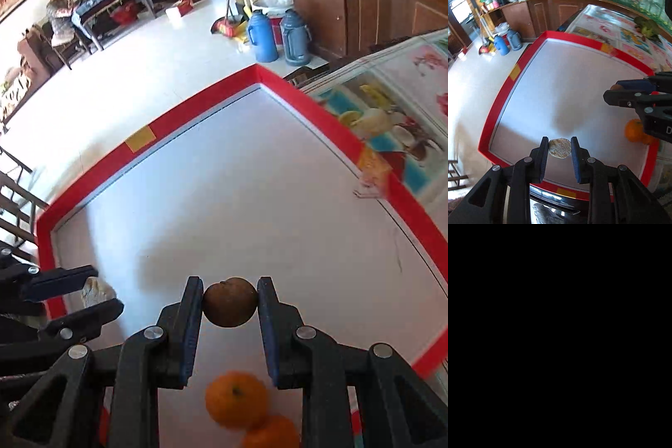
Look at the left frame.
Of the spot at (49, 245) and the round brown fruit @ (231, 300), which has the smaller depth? The round brown fruit @ (231, 300), I think.
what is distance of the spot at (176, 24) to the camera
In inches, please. I'd say 84 inches.
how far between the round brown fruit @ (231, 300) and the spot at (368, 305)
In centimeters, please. Around 9 centimeters.
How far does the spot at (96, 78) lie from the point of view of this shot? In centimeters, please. The spot at (96, 78) sits about 206 centimeters away.
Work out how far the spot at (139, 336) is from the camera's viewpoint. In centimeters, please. Around 8 centimeters.
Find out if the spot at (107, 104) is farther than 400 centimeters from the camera no
